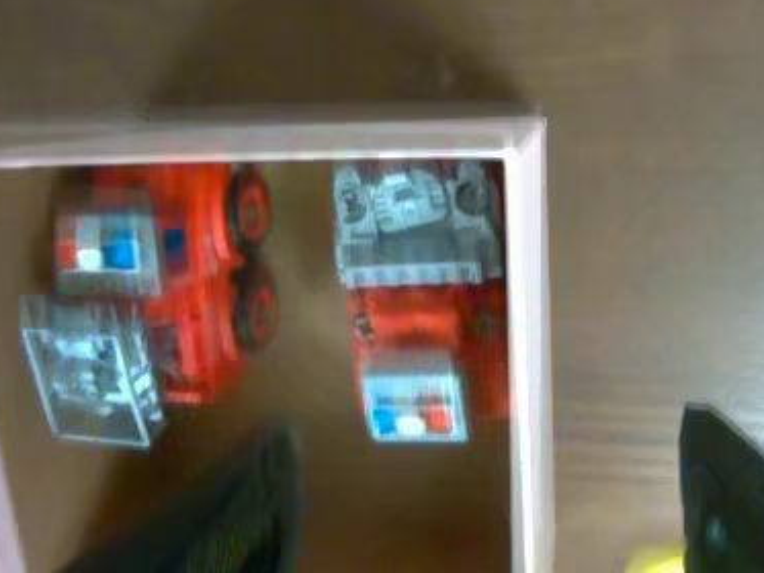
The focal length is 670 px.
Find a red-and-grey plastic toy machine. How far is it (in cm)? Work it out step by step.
Position in the image: (152, 324)
Edge pixels: (23, 305), (275, 305)
Span in pixels = 275 - 23 = 252 px
Actual span ≈ 9.2 cm
Distance from the camera = focal length * actual span / span in pixels = 670 * 9.2 / 252 = 24.5 cm
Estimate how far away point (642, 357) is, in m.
0.277
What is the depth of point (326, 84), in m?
0.276
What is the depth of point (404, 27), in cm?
26.6
